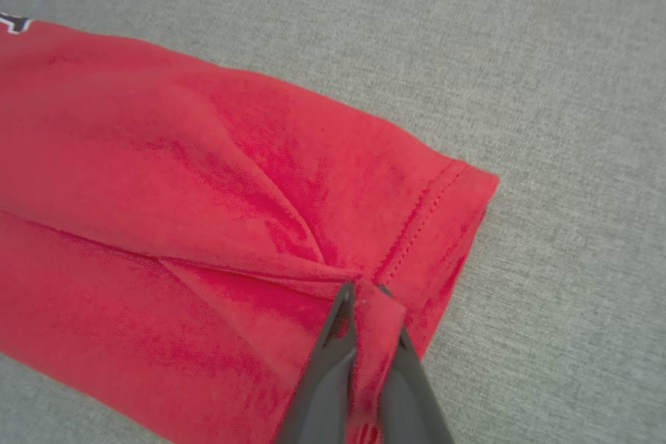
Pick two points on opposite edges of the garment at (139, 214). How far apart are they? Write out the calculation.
Physical size ≈ 13.6 cm
Opposite edges: (68, 384), (204, 61)
Apparent size = √((204 − 68)² + (384 − 61)²) = 350 px
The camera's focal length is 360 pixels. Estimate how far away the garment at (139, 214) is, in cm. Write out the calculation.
Depth = focal length × physical size / apparent size = 360 × 13.6 / 350 = 14.0 cm
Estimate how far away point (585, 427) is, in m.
0.111
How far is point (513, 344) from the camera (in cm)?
11.9
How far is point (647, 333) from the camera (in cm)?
11.4
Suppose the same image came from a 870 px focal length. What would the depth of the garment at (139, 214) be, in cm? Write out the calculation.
Depth = focal length × physical size / apparent size = 870 × 13.6 / 350 = 33.8 cm
